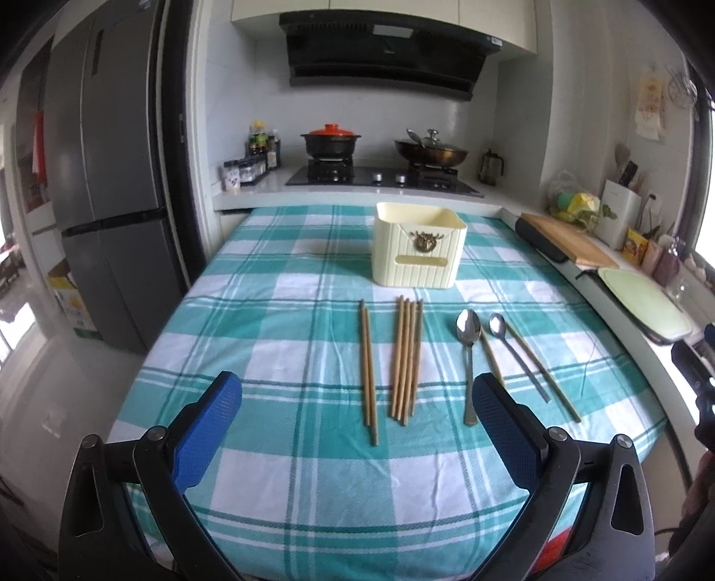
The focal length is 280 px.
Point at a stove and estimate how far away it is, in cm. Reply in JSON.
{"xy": [321, 172], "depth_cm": 101.9}
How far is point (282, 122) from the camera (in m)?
1.16
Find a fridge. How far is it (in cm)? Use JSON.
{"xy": [142, 271], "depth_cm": 90.0}
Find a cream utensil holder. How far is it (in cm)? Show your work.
Position in the image: (418, 245)
Edges: (374, 243), (462, 250)
Apparent size = √((462 - 374)² + (250 - 243)²) = 88 px
True size ≈ 15.9 cm
Depth = focal length × true size / apparent size = 280 × 15.9 / 88 = 50.6 cm
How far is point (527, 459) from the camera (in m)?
0.06
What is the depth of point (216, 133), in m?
0.77
